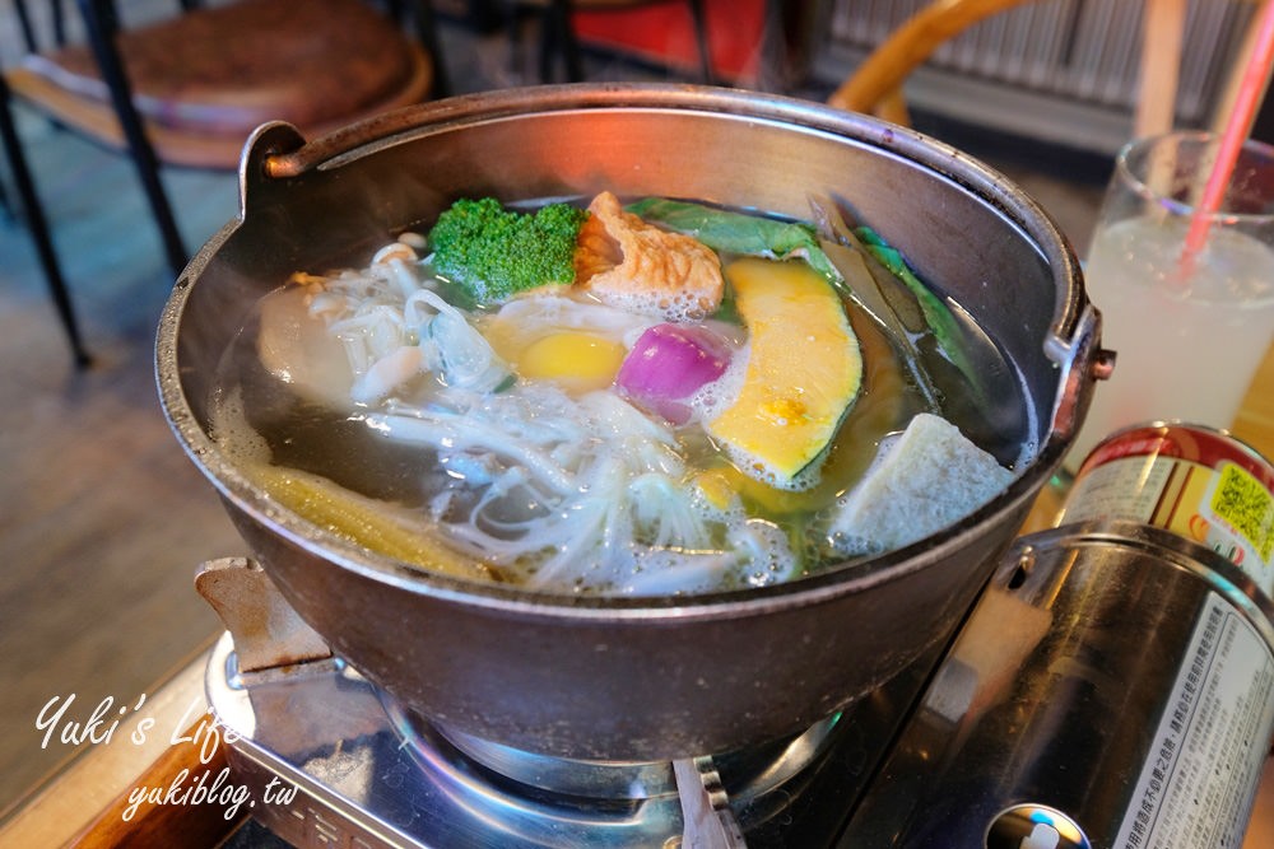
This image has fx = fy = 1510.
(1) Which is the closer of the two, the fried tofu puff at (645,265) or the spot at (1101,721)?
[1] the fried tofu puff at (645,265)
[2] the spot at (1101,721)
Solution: [2] the spot at (1101,721)
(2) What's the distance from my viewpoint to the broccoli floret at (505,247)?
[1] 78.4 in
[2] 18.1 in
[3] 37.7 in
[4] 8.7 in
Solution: [2] 18.1 in
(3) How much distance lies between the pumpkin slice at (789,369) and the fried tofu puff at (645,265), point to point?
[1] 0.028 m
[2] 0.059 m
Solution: [2] 0.059 m
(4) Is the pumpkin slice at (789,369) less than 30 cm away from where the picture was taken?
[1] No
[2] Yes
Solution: [1] No
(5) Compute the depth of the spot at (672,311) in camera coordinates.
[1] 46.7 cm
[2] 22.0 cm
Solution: [1] 46.7 cm
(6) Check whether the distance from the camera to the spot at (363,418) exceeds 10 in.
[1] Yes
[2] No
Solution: [1] Yes
